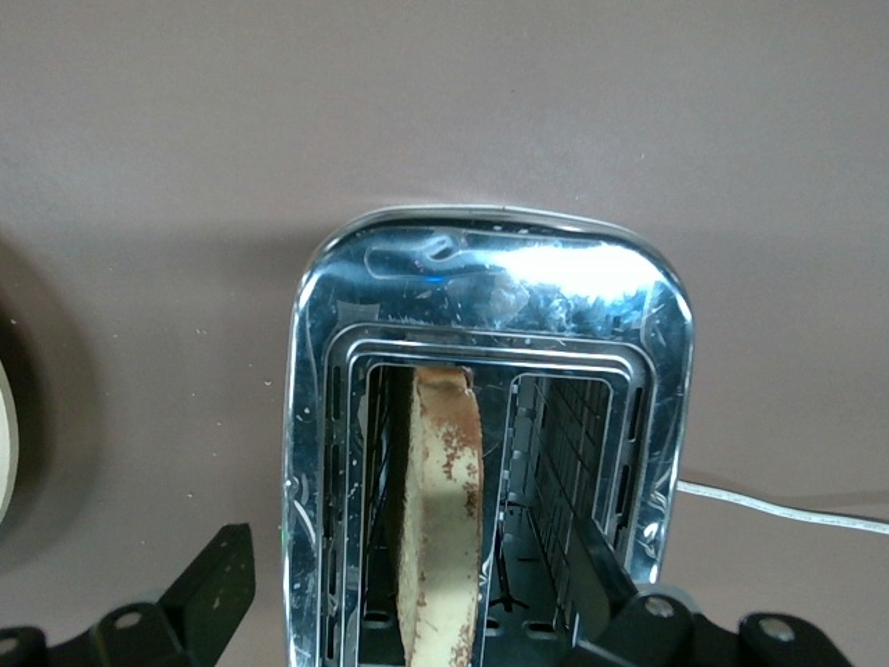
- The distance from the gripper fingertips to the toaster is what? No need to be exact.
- About 87 mm
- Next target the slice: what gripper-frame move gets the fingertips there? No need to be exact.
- Right 8 mm, then down 2 mm, then back 0 mm
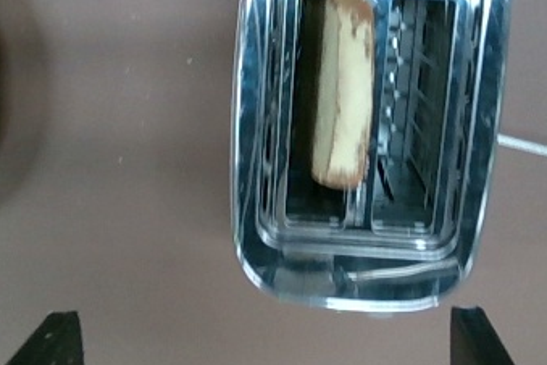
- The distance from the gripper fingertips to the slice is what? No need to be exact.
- About 189 mm
